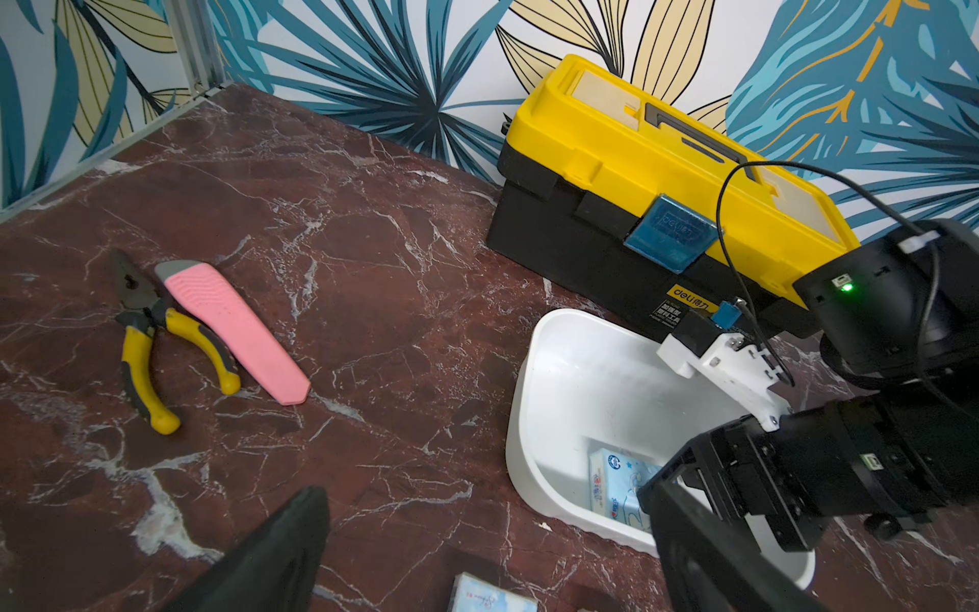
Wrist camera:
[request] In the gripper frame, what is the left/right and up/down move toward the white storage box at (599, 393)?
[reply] right: 11.4 centimetres; down: 14.8 centimetres
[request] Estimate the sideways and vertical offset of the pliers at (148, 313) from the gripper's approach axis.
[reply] left: 25.7 centimetres; down: 3.4 centimetres
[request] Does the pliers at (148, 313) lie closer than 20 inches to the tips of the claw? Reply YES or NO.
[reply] YES
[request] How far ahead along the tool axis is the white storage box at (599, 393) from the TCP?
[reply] approx. 21.3 centimetres
